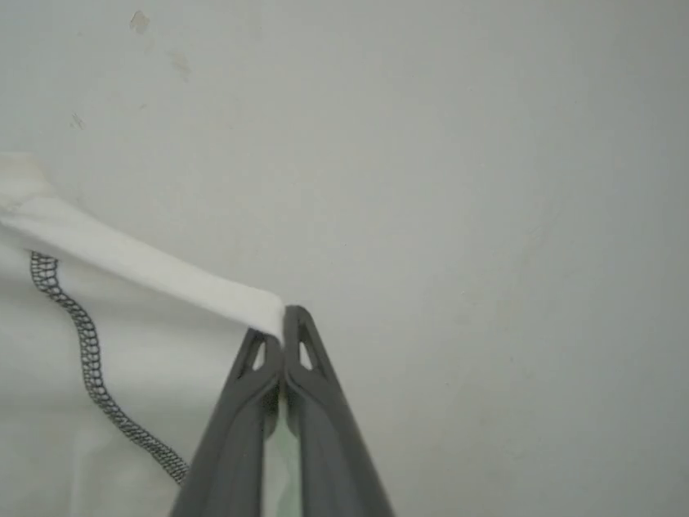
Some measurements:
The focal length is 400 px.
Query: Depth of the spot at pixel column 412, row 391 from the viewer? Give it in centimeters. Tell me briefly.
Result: The spot at pixel column 412, row 391 sits 37.9 centimeters from the camera.
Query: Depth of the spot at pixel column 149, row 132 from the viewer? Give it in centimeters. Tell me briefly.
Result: The spot at pixel column 149, row 132 sits 34.4 centimeters from the camera.
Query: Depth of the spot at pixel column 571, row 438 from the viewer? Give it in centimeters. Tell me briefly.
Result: The spot at pixel column 571, row 438 sits 37.7 centimeters from the camera.
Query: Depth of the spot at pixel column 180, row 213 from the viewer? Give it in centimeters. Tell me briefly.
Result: The spot at pixel column 180, row 213 sits 35.5 centimeters from the camera.
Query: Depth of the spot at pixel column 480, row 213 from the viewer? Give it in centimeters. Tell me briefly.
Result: The spot at pixel column 480, row 213 sits 35.9 centimeters from the camera.
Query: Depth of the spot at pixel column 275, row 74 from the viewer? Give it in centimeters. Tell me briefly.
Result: The spot at pixel column 275, row 74 sits 34.0 centimeters from the camera.
